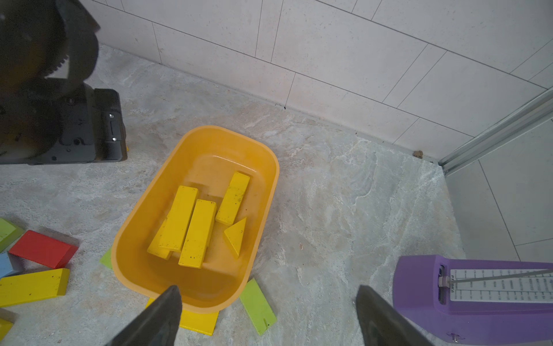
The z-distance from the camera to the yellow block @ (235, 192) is 34 cm.
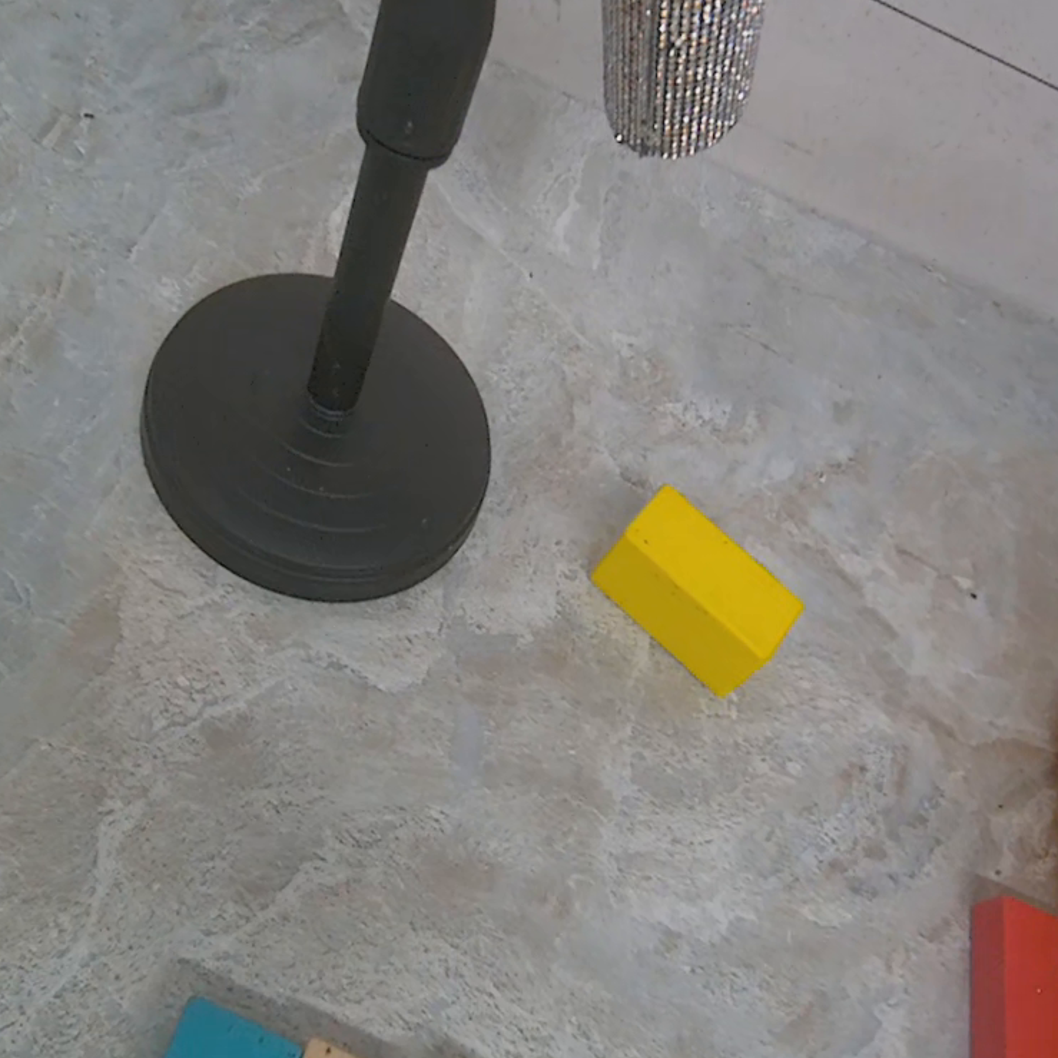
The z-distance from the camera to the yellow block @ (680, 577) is 29 cm.
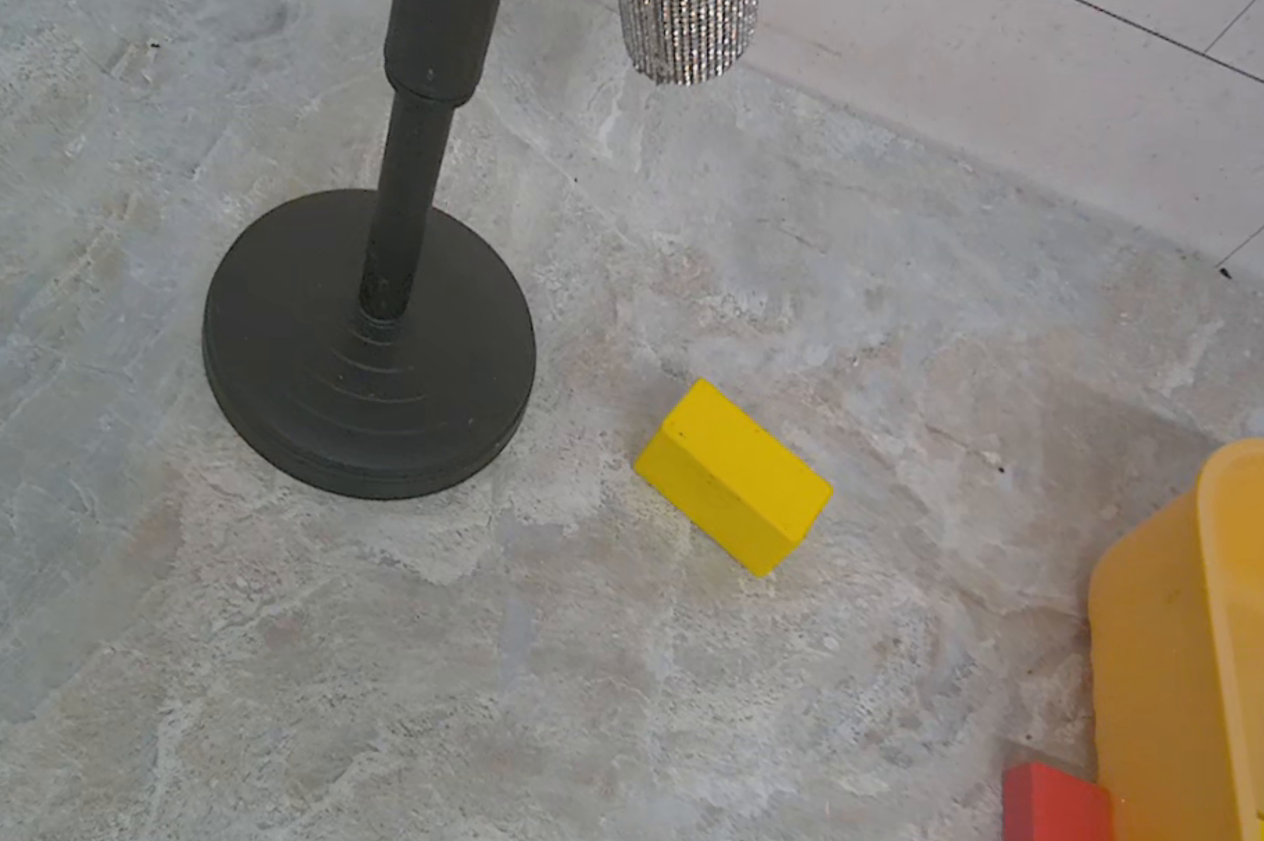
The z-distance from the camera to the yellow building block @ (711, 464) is 30 cm.
